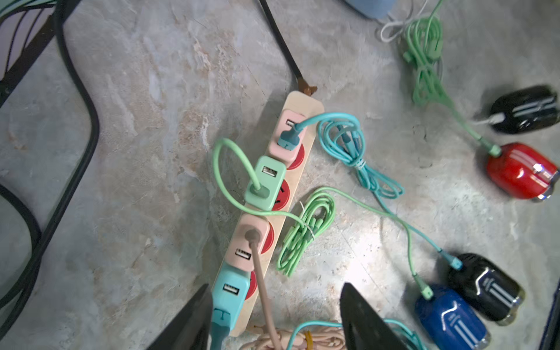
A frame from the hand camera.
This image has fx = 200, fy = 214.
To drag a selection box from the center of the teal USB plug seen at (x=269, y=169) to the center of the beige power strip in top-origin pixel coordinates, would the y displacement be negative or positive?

negative

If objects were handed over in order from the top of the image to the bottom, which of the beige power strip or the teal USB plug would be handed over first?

the beige power strip

